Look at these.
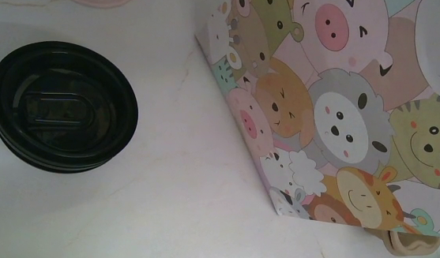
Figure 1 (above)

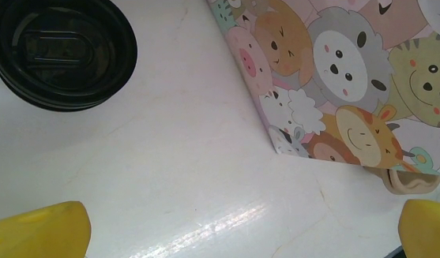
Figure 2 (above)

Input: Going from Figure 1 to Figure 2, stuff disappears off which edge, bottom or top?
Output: top
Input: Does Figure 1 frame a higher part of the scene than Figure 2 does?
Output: yes
